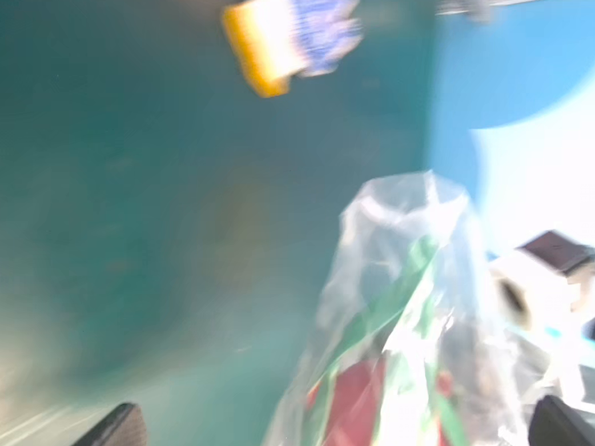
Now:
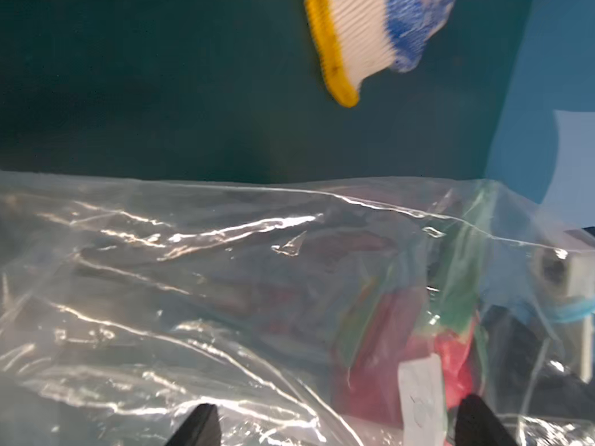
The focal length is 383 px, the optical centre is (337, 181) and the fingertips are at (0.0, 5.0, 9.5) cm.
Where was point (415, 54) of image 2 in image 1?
[322, 64]
